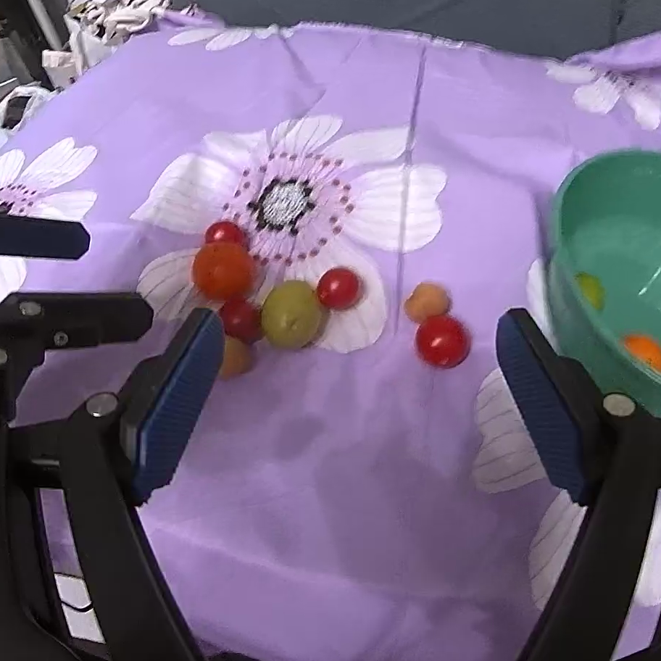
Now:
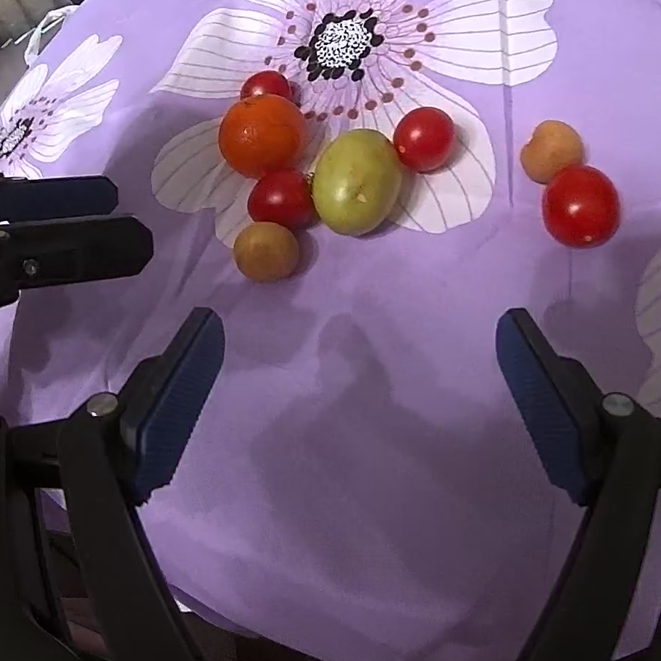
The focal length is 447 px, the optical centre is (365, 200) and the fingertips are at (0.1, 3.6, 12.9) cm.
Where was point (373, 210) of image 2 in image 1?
[301, 336]
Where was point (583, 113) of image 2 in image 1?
[453, 275]
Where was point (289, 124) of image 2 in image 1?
[244, 267]
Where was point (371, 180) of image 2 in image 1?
[301, 316]
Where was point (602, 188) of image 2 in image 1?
[457, 330]
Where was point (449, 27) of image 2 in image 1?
[364, 202]
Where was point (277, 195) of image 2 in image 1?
[235, 318]
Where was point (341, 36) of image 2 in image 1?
[284, 198]
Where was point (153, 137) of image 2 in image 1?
[137, 260]
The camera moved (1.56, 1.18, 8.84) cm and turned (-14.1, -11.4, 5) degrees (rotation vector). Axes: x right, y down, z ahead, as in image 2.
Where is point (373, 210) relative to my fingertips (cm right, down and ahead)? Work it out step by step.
Same point in image 1: (301, 336)
Lens distortion: too large to triangulate
Estimated depth ~ 16.8 cm
Right of the camera = (x - centre x) * depth / focal length = (373 - 365) * 16.8 / 447 = 0.3 cm
Down from the camera = (y - centre y) * depth / focal length = (210 - 200) * 16.8 / 447 = 0.4 cm
From the fingertips = (right, down, depth) - fingertips = (0.3, 0.4, 16.8) - (0.1, 3.6, 12.9) = (0.2, -3.2, 3.9) cm
Would closing now pinch that exact spot? no
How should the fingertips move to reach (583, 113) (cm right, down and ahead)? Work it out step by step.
Same point in image 1: (453, 275)
Lens distortion: too large to triangulate
Estimated depth ~ 18.1 cm
Right of the camera ~ 9.8 cm
Down from the camera ~ -3.9 cm
From the fingertips = (right, down, depth) - fingertips = (9.8, -3.9, 18.1) - (0.1, 3.6, 12.9) = (9.7, -7.5, 5.2) cm
Would closing now pinch that exact spot? no
